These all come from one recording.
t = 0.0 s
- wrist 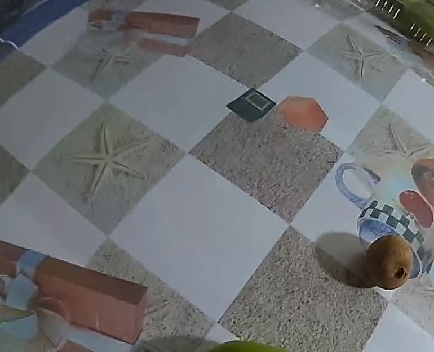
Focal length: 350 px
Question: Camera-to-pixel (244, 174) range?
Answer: 18.2 centimeters

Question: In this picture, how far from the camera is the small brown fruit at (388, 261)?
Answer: 14.1 centimeters

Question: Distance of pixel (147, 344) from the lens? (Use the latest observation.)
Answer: 13.5 centimeters

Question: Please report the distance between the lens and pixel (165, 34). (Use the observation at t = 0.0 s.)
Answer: 23.8 centimeters

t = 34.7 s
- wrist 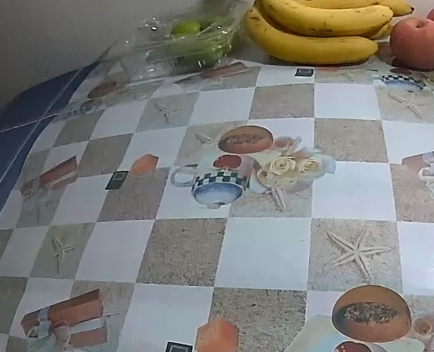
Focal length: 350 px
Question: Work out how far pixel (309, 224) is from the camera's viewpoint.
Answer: 25.2 centimeters

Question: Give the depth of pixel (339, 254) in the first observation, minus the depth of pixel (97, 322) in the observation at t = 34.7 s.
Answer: -7.9 centimeters

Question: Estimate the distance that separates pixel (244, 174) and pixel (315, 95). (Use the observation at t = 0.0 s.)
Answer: 8.0 centimeters

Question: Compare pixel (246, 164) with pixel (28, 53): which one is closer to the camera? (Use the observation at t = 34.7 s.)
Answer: pixel (246, 164)

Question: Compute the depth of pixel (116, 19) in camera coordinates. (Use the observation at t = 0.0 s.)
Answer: 24.8 centimeters

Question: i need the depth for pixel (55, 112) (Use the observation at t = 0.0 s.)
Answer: 19.9 centimeters

